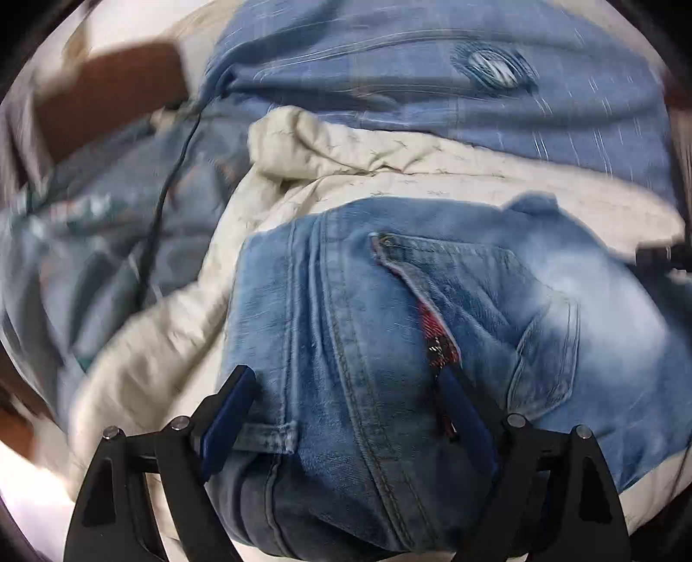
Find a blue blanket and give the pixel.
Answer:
[433, 52]

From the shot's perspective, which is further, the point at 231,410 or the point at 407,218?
the point at 407,218

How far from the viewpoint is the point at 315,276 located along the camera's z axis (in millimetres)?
129

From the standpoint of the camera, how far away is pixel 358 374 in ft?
0.341

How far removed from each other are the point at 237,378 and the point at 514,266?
6.33 inches

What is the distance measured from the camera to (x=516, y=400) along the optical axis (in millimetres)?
95

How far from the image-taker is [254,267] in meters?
0.147

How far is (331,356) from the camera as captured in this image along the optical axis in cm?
10.9

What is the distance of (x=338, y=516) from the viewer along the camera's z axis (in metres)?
0.072

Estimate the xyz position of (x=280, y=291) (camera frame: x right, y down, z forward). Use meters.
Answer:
(-0.032, -0.003, 0.131)

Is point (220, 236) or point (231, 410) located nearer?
point (231, 410)

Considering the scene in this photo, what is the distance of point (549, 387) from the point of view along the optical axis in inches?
3.87

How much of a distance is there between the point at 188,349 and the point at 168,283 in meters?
0.075

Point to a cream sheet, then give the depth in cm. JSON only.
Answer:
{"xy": [346, 164], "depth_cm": 31.4}

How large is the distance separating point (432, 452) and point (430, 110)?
42.8 centimetres

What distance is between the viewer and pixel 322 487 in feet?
0.263

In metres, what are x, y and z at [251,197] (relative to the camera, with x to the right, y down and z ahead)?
(-0.100, -0.107, 0.258)

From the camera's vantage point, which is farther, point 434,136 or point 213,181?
point 434,136

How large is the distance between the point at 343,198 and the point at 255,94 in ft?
0.951
